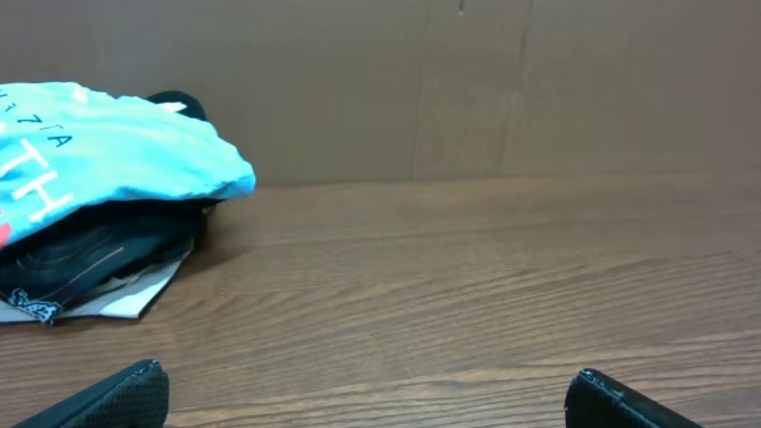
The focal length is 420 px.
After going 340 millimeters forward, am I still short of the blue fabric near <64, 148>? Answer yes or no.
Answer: No.
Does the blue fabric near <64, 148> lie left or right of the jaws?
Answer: left
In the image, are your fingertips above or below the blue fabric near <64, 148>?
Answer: Below.
